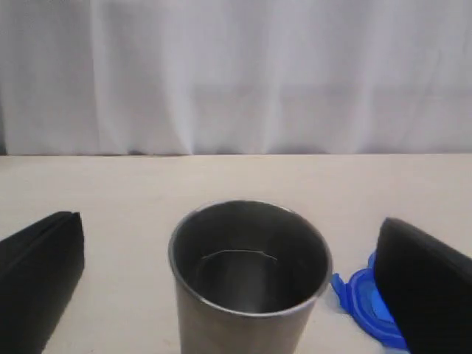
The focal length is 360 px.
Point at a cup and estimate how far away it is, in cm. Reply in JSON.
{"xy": [251, 265], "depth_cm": 25.0}
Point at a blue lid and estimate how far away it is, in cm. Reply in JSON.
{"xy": [359, 296], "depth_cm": 35.3}
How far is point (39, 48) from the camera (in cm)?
48.1
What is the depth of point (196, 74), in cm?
52.9
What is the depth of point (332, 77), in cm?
56.6
